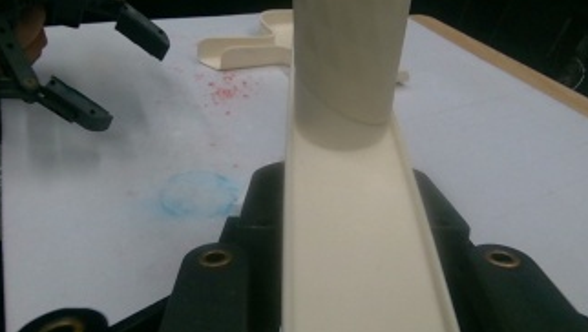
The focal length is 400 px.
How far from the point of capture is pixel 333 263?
0.07m

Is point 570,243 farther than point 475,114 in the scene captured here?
No

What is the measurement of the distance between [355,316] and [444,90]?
1.259ft

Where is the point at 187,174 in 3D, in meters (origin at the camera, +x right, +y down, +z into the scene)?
(-0.071, 0.006, 0.266)

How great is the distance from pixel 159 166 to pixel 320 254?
0.22m

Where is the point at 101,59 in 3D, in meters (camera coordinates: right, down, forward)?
(-0.180, -0.100, 0.380)

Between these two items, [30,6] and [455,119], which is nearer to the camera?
[30,6]

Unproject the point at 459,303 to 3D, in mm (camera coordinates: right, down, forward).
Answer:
(31, 26, 72)

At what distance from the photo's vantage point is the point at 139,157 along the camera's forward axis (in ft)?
0.90

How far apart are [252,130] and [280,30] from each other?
0.663ft

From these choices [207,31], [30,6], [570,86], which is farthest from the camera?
[570,86]

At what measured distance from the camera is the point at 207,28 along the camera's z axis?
0.46m

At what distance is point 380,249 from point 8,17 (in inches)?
10.72

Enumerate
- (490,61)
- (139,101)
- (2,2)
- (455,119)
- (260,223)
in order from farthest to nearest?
(490,61)
(455,119)
(139,101)
(2,2)
(260,223)

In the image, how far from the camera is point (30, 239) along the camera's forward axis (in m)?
0.21

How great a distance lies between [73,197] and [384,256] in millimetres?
222

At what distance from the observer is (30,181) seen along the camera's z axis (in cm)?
24.7

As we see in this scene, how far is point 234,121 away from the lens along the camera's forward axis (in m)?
0.32

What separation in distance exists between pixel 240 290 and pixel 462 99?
38.8 cm

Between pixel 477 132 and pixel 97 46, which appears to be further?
pixel 97 46

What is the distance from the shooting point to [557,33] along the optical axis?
1661 mm

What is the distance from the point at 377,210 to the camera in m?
0.08

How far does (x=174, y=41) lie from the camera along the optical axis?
42.7cm
